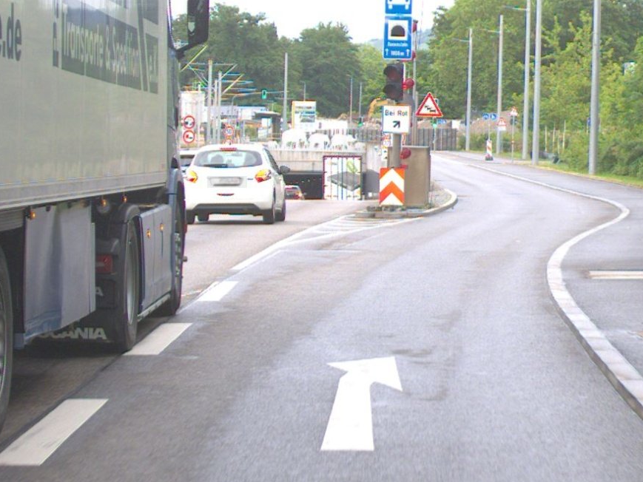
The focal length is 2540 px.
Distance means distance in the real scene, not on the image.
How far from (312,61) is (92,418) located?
128ft

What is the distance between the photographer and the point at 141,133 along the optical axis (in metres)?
16.6

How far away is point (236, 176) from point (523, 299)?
865 inches

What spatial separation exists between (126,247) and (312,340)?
8.03 ft

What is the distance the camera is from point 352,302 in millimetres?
23104

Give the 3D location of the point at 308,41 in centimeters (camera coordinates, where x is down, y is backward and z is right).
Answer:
(-409, -5226, -26)

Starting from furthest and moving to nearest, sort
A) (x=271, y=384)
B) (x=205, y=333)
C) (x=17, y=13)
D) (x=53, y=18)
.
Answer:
(x=205, y=333) > (x=271, y=384) > (x=53, y=18) > (x=17, y=13)

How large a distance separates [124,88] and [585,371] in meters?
3.55

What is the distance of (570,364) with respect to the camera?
16.9m

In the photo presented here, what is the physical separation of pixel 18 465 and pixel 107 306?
5026 millimetres

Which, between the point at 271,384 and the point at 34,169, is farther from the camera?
the point at 271,384

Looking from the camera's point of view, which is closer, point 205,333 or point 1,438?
point 1,438

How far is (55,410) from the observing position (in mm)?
14005

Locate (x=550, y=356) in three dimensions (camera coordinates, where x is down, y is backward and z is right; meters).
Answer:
(0.80, -17.66, 1.60)

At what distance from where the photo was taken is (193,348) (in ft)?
59.0

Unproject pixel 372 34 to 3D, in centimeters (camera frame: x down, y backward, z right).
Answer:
(-423, -5214, 105)

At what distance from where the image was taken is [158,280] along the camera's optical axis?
18.1 m

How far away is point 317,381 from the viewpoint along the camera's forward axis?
51.2 ft

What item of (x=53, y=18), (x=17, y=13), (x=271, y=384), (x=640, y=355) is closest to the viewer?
(x=17, y=13)

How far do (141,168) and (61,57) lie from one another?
369 centimetres

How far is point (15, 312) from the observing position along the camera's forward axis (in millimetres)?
12219

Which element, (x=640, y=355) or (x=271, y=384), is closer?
(x=271, y=384)

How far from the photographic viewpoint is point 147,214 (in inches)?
693
